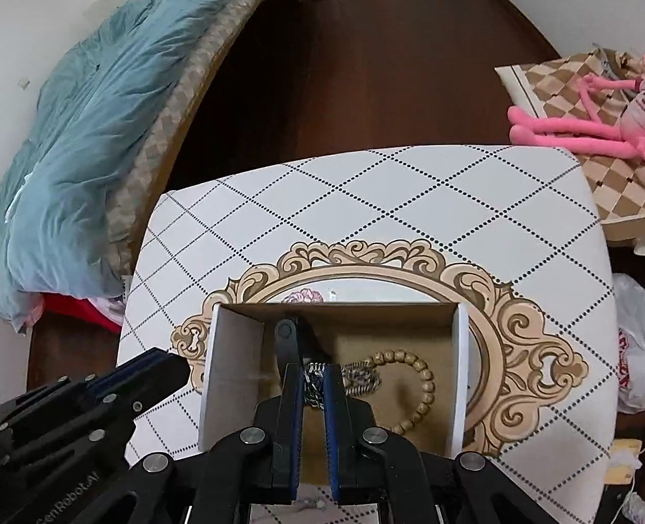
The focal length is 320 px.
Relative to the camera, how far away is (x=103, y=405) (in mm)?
100

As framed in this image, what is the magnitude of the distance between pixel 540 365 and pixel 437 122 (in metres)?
0.86

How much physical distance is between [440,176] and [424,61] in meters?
1.02

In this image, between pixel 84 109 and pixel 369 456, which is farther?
pixel 84 109

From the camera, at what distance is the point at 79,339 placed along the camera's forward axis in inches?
44.47

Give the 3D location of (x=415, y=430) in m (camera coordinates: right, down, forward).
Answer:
(0.073, 0.127, 0.210)

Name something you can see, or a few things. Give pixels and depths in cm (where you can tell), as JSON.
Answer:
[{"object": "silver chain necklace", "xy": [359, 378]}, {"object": "blue duvet", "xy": [99, 114], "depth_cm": 46.5}, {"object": "patterned table", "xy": [364, 201], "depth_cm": 30.5}, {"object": "wooden bead bracelet", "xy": [420, 386]}, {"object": "black clip", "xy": [285, 338], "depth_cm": 22.1}, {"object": "open cardboard box", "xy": [232, 354], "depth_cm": 24.1}]

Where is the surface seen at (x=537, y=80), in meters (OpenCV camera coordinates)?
(0.495, -0.435, 0.512)

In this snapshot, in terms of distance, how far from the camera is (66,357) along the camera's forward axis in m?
1.14

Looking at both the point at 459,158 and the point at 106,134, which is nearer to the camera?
the point at 459,158

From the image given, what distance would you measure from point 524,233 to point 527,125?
1.377 ft

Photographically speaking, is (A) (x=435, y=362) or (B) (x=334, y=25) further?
(B) (x=334, y=25)

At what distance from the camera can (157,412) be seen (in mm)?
305

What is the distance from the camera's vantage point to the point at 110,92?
1.628ft

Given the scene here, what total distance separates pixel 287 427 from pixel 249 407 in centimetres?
20.6

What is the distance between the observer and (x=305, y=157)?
0.98 m

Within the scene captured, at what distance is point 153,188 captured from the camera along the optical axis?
57.7 cm

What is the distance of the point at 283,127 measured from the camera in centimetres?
107.7
